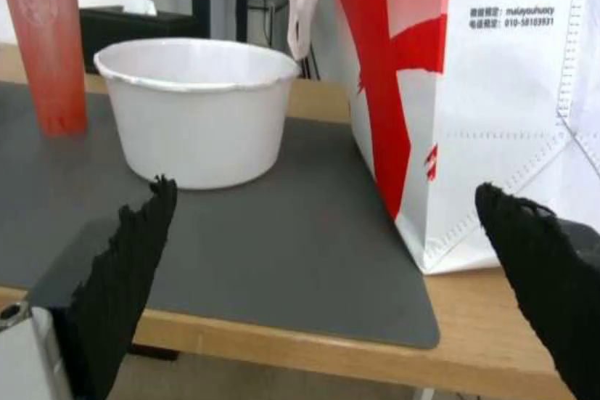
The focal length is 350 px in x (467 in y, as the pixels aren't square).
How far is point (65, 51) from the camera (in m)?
0.44
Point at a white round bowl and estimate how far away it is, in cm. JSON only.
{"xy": [199, 106], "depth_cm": 34.0}
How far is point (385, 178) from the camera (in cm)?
34.1
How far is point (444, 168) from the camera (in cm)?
28.8
